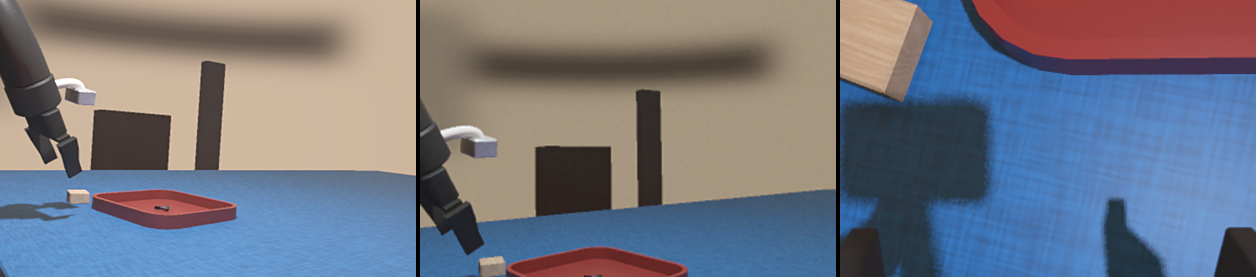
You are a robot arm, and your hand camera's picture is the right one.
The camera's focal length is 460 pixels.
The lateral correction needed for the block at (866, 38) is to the left.
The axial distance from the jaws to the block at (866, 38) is 9.7 centimetres.
